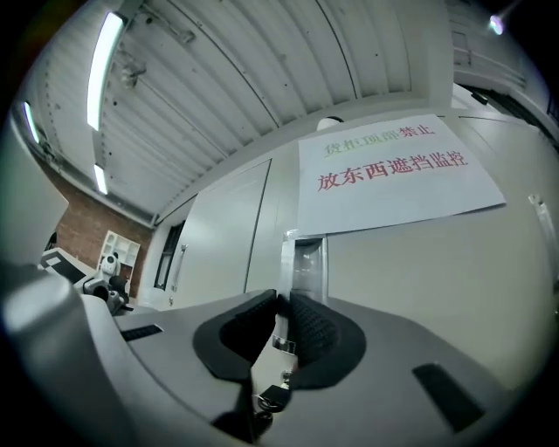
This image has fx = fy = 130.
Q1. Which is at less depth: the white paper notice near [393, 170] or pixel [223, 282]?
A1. white paper notice near [393, 170]

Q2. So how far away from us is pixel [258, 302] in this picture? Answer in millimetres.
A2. 85

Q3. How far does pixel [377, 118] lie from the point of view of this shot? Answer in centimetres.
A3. 13.7

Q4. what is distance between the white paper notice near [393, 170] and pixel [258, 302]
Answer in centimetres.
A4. 16.7

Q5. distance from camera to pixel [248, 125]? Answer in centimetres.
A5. 108.4

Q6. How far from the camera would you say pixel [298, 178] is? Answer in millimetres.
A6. 162

